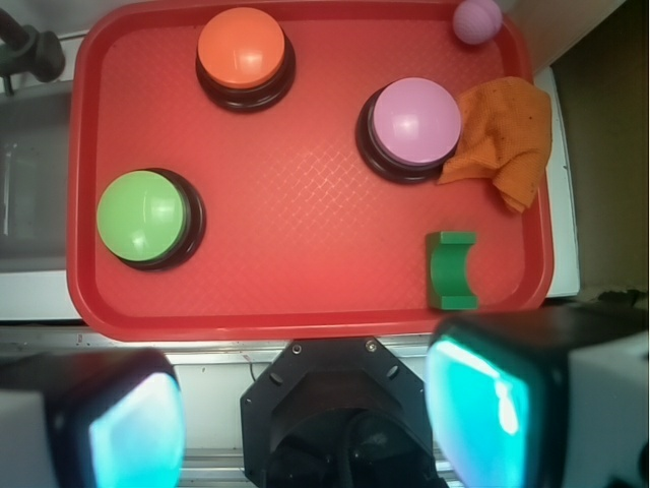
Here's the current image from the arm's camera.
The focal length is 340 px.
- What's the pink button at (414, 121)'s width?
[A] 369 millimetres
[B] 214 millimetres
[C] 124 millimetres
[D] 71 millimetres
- [D]
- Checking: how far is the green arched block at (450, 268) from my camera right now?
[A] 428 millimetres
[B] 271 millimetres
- [B]
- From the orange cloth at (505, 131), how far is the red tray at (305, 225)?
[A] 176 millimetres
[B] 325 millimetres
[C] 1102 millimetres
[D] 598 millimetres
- [A]
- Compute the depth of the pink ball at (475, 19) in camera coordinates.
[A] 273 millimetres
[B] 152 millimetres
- [A]
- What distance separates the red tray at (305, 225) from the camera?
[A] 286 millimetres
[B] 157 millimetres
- [A]
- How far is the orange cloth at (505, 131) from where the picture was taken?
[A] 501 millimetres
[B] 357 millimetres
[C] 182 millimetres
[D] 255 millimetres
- [D]
